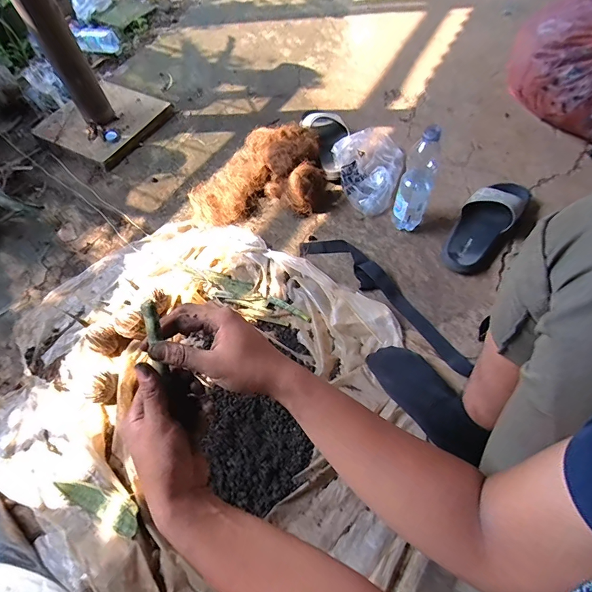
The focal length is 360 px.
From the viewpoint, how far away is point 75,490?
618 mm

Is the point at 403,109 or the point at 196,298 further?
the point at 403,109

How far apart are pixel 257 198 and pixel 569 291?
74.9 cm

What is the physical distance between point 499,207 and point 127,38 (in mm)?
1505

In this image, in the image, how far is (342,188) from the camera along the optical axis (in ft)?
3.01

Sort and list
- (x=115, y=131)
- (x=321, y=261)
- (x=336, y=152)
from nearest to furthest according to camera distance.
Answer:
(x=321, y=261) → (x=336, y=152) → (x=115, y=131)

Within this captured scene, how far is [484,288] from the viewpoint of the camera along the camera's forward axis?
791 millimetres

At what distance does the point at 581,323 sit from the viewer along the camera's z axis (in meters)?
0.27

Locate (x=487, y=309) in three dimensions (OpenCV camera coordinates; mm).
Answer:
(397, 28, 755)

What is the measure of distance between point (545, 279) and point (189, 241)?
28.98 inches

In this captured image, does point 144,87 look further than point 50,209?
Yes

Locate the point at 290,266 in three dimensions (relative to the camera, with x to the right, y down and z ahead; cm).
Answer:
(-1.2, -6.4, 80.4)

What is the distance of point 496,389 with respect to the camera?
0.41 m

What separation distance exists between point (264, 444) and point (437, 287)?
483mm

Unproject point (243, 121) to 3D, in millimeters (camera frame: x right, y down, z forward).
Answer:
(-163, -545, 1139)

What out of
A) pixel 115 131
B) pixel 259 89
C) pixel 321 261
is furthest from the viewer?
pixel 259 89

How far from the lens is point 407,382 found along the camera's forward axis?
0.64 m

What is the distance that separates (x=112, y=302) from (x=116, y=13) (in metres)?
1.37

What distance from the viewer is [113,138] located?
1060mm

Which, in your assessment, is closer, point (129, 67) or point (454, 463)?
point (454, 463)

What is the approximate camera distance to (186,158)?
1044 millimetres

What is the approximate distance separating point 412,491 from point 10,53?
1872 mm

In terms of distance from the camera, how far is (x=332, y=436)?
13.98 inches
